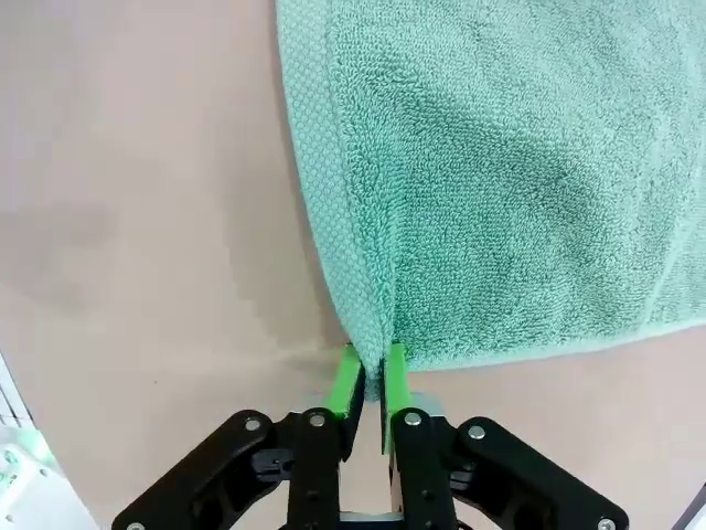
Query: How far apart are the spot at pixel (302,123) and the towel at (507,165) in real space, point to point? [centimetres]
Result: 7.3
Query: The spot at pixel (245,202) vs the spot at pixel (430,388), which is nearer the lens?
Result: spot at pixel (245,202)
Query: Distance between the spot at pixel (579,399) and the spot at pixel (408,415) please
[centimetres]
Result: 13.4
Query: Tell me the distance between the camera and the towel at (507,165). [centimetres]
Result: 13.3
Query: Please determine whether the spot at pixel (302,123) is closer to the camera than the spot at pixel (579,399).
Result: yes
